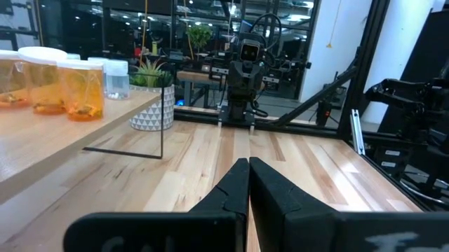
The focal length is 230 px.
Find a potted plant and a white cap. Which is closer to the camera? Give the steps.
Potted plant: pixel (151, 80), depth ≈ 62.1 cm
White cap: pixel (35, 54), depth ≈ 25.3 cm
Compare the depths: 25.3 < 62.1
Closer: white cap
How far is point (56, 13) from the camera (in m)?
3.141
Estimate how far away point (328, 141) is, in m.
0.725
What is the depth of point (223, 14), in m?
2.817
